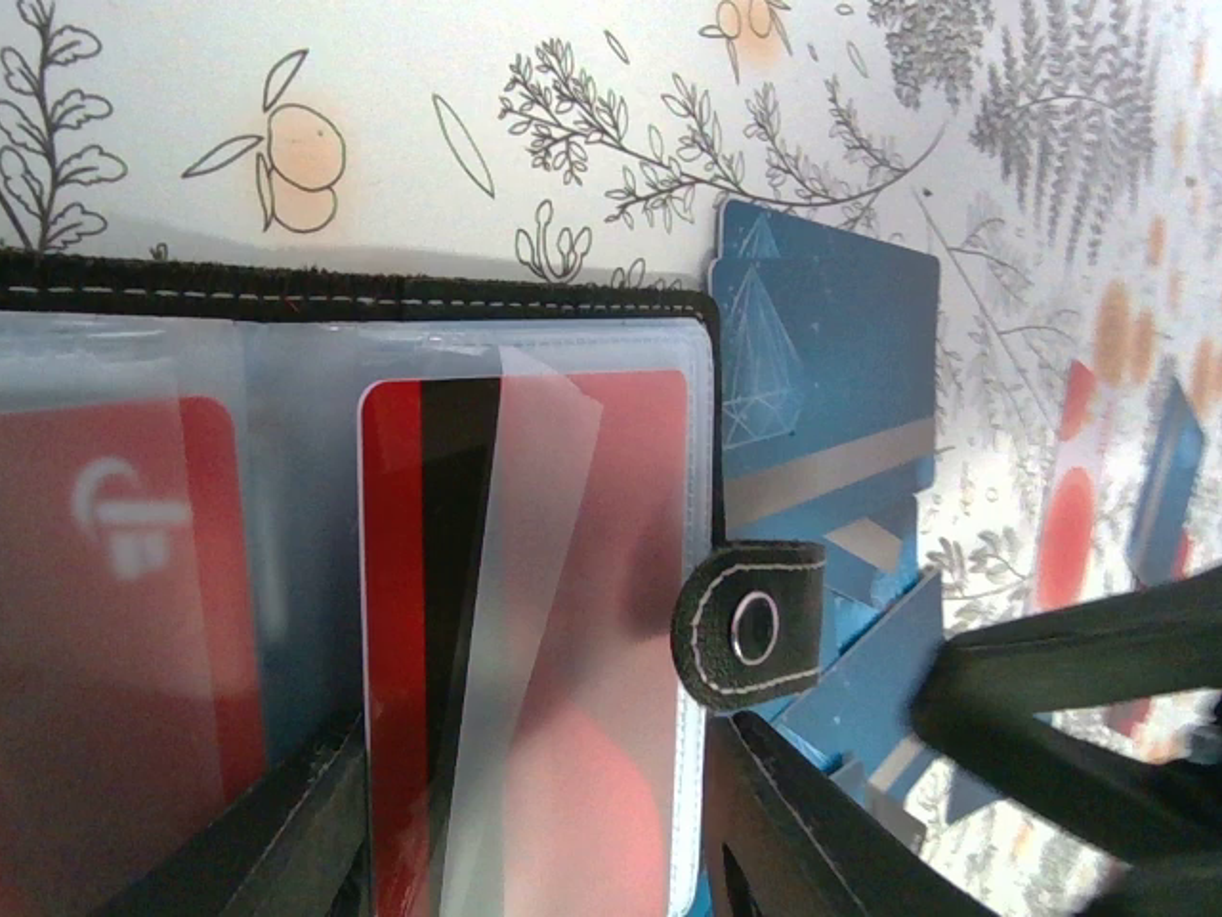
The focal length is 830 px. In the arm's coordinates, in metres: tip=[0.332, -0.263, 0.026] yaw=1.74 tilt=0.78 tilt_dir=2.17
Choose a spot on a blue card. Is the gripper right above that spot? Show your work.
Blue card: at (1179, 444)
Spot straight below the gripper: (500, 729)
Error right in the image ≈ 0.394 m
Error up in the image ≈ -0.001 m
Image right, in the arm's axes = (cos(yaw), sin(yaw)) = (cos(1.74), sin(1.74)) = (-0.168, 0.986)
Image up, in the arm's axes = (-sin(yaw), cos(yaw)) = (-0.986, -0.168)
Move = error right × image right + error up × image up = 0.394 × (-0.168, 0.986) + (-0.001) × (-0.986, -0.168) = (-0.065, 0.389) m
Target = tip + move = (0.332, -0.263) + (-0.065, 0.389) = (0.267, 0.126) m
Length of the move = √((-0.065)² + 0.389²) = 0.394 m
Lined up (within 0.02 m)? 0.394 ≥ 0.02, so no
